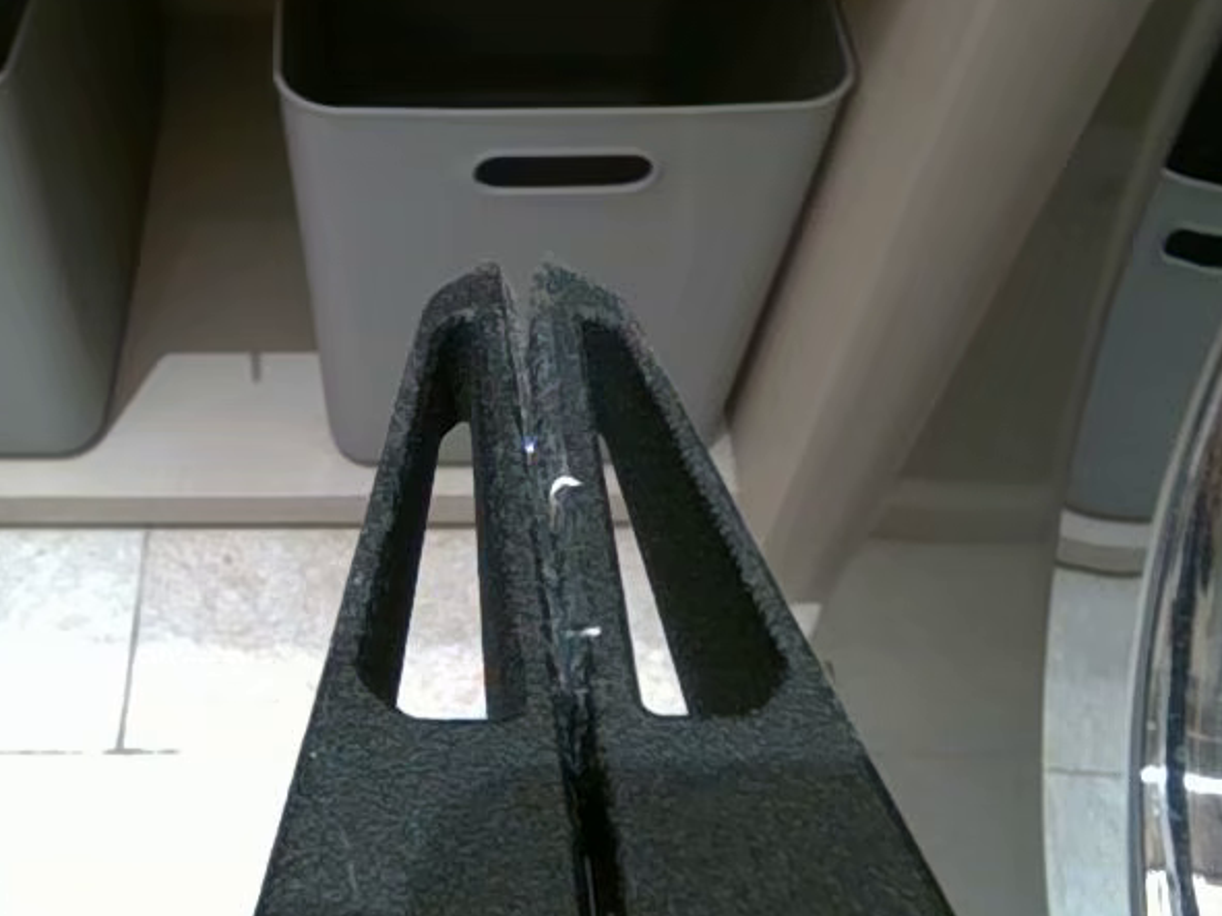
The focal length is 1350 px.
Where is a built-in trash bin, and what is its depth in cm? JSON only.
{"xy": [621, 56], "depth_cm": 86.0}
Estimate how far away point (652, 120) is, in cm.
58.1
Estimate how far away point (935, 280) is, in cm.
57.4
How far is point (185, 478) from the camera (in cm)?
81.8
